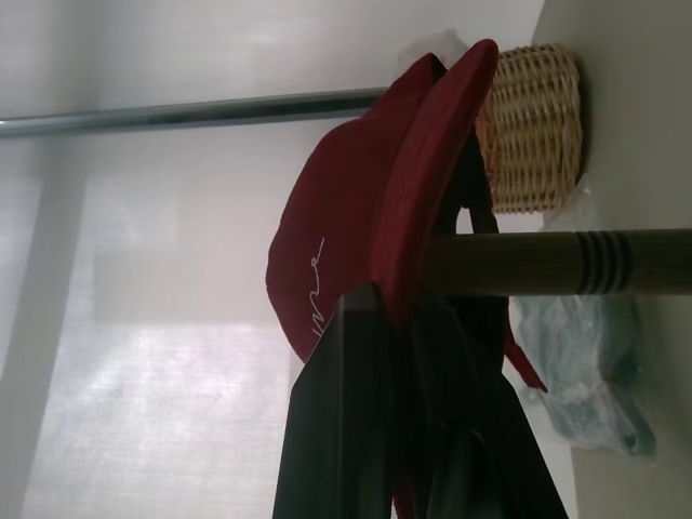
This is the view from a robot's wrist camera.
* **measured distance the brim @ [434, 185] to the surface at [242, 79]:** 84.8 centimeters
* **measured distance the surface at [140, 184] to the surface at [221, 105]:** 22.8 centimeters
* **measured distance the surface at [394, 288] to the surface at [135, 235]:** 86.8 centimeters
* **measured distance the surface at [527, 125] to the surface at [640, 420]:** 30.8 centimeters
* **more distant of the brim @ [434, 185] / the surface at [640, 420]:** The surface at [640, 420]
